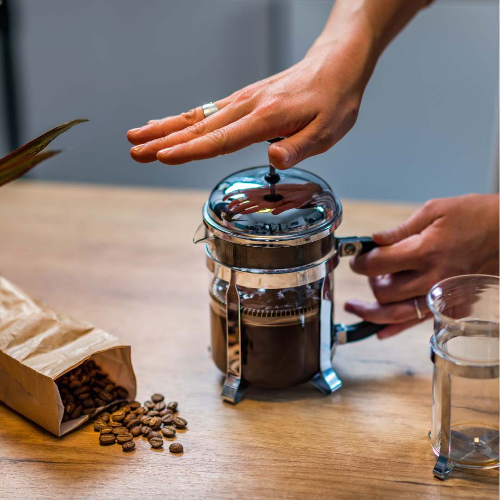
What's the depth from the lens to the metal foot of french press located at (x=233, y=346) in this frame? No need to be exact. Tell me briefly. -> 57 centimetres.
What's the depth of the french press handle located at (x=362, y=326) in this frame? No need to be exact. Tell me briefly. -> 61 centimetres.
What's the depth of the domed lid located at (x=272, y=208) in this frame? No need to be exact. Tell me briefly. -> 53 centimetres.
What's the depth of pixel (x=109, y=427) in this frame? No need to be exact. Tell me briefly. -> 55 centimetres.
